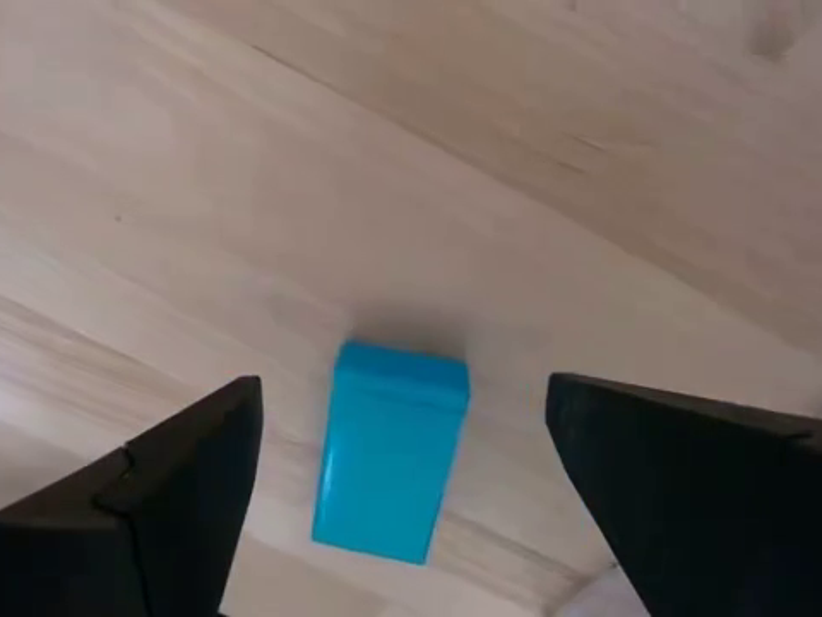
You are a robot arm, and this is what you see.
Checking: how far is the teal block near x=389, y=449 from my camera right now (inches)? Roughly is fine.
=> 6
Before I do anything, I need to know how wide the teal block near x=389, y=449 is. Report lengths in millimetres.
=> 34
